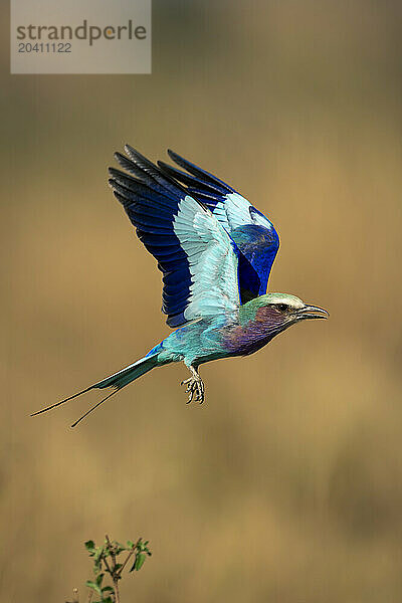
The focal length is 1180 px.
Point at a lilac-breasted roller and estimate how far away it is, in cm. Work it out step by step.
Location: (201, 267)
Edge pixels: (169, 151), (203, 400)
Span in pixels = √((203 - 169)² + (400 - 151)²) = 251 px
True span ≈ 27.0 cm
Depth = focal length × true span / span in pixels = 1180 × 27.0 / 251 = 126.9 cm
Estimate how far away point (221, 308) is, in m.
1.239
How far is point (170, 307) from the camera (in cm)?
126.8
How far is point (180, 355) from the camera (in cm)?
125.1
